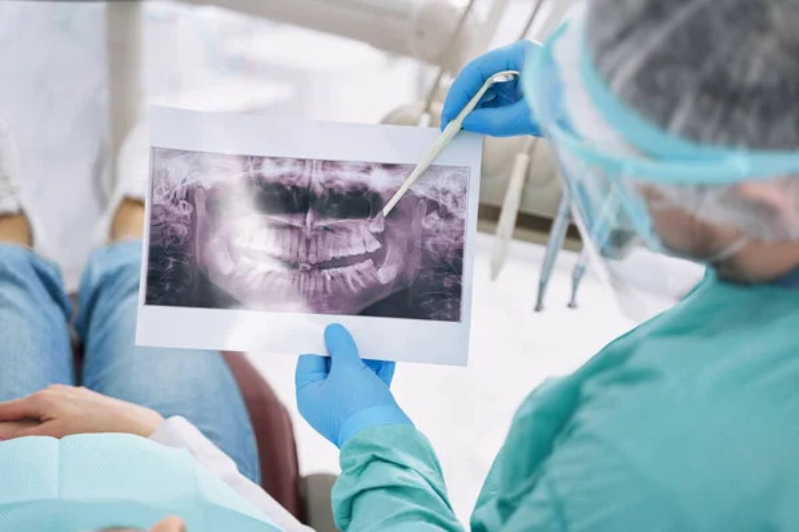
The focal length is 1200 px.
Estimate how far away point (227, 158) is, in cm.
109.7
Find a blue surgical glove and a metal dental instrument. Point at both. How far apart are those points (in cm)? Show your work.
Blue surgical glove: at (345, 390), depth ≈ 104.6 cm
Metal dental instrument: at (446, 137), depth ≈ 107.6 cm
Difference in the image plane ≈ 24.0 cm
Depth difference = 107.6 - 104.6 = 3.0 cm
Straight-line distance = √(difference in the image plane² + depth difference²) = √(24.0² + 3.0²) = 24.2 cm
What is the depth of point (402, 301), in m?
1.107
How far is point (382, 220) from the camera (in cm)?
111.3
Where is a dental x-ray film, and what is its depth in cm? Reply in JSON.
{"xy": [306, 238], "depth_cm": 111.2}
